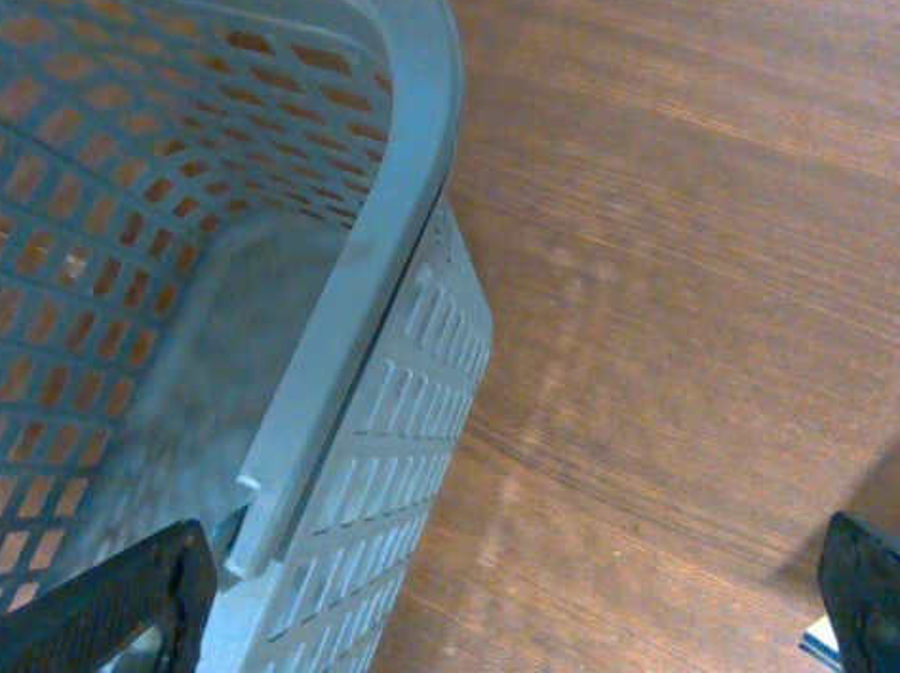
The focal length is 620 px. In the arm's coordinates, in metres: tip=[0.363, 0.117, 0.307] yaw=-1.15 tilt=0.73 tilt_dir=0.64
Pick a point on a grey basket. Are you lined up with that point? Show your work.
Grey basket: pixel (204, 331)
Going straight down, the gripper lands at: (610, 504)
Gap right in the picture ≈ -0.282 m
Gap up in the picture ≈ 0.115 m
Picture right, in the arm's axes = (cos(yaw), sin(yaw)) = (cos(-1.15), sin(-1.15)) = (0.408, -0.913)
Picture up, in the arm's axes = (-sin(yaw), cos(yaw)) = (0.913, 0.408)
Move = gap right * picture right + gap up * picture up = -0.282 * (0.408, -0.913) + 0.115 * (0.913, 0.408) = (-0.010, 0.304) m
New position = tip + move = (0.363, 0.117) + (-0.010, 0.304) = (0.353, 0.421) m
Distance to move = sqrt((-0.010)^2 + 0.304^2) = 0.304 m
Lined up (within 0.02 m)? 0.304 >= 0.02, so no
